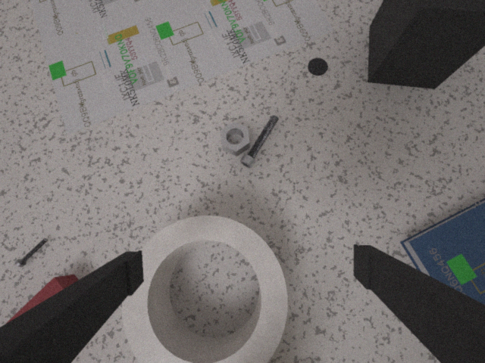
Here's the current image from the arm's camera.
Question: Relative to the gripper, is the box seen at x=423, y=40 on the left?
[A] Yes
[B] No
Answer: [B]

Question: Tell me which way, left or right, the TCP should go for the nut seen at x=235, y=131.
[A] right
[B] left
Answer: [B]

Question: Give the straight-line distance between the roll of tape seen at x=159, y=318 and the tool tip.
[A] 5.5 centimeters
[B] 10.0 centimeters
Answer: [B]

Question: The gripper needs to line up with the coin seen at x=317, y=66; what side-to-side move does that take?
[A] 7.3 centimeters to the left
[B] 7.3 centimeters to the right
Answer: [B]

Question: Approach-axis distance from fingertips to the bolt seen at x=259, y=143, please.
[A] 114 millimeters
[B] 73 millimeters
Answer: [A]

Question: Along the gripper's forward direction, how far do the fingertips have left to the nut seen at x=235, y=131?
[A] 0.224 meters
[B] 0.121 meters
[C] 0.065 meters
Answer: [B]

